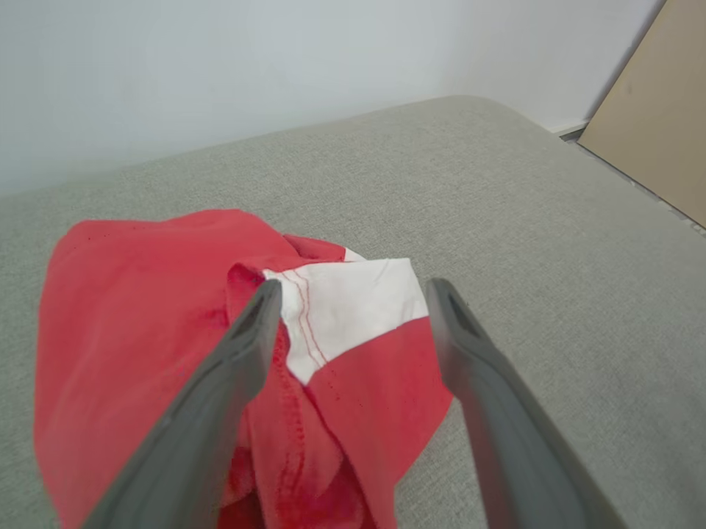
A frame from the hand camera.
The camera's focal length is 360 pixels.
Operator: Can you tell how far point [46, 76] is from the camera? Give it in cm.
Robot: 34.8
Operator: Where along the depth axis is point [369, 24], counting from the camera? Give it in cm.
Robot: 52.0
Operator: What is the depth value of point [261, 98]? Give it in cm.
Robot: 49.9
